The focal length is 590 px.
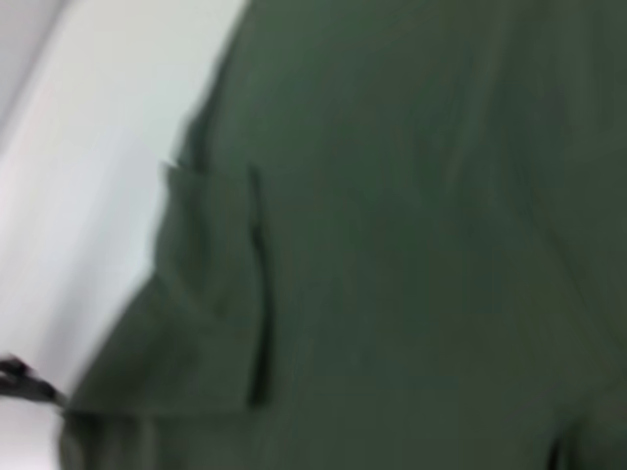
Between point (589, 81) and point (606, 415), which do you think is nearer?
point (606, 415)

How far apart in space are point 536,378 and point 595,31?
7.86 inches

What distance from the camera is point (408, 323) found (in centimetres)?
34.4

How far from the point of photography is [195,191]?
48.6cm

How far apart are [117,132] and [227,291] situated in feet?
0.89

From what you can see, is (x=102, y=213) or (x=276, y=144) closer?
(x=276, y=144)

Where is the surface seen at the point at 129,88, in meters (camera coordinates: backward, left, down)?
(-0.627, 0.198, -0.156)

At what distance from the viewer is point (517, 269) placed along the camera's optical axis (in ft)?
1.04

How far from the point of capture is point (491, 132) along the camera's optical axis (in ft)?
1.17

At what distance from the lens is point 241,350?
1.340 feet

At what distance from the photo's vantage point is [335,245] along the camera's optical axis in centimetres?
39.5

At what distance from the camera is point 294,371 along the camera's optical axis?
0.38 m

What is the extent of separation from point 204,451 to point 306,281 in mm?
132

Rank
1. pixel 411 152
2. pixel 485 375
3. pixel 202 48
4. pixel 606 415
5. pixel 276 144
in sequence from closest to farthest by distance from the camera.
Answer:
pixel 606 415 < pixel 485 375 < pixel 411 152 < pixel 276 144 < pixel 202 48

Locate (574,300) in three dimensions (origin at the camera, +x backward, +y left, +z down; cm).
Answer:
(-29.5, -12.6, 3.1)

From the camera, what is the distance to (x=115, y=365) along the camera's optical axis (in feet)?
1.55

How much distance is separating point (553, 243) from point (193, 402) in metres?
0.26

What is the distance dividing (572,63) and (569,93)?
20 mm

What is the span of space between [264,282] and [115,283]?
181 millimetres

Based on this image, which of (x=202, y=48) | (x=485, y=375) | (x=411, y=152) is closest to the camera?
(x=485, y=375)

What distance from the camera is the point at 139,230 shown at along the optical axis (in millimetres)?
534

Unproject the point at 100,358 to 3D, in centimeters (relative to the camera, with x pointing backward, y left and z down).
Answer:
(-49.0, 17.9, 9.9)

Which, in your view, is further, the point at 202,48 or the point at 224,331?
the point at 202,48
